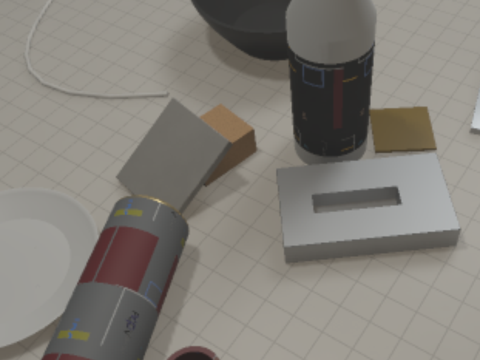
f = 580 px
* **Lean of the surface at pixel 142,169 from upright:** 60°
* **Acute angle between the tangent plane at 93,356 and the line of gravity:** 65°
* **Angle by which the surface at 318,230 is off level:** 0°
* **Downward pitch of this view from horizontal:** 48°
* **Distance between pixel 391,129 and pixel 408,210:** 10 centimetres
